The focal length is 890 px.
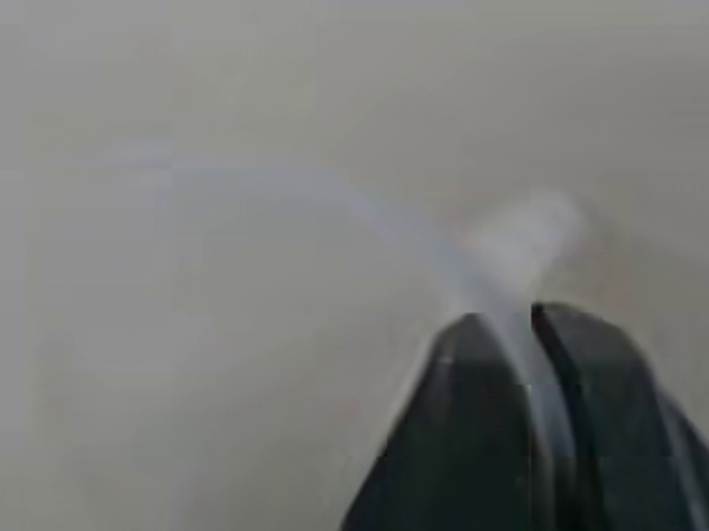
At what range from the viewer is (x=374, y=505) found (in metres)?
0.07

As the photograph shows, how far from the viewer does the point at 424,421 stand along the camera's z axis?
70 mm

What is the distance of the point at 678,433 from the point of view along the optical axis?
0.220 feet

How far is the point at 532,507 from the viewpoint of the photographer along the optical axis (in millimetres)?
61

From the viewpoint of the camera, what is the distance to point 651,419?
0.219 ft

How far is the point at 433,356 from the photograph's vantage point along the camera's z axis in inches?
3.10
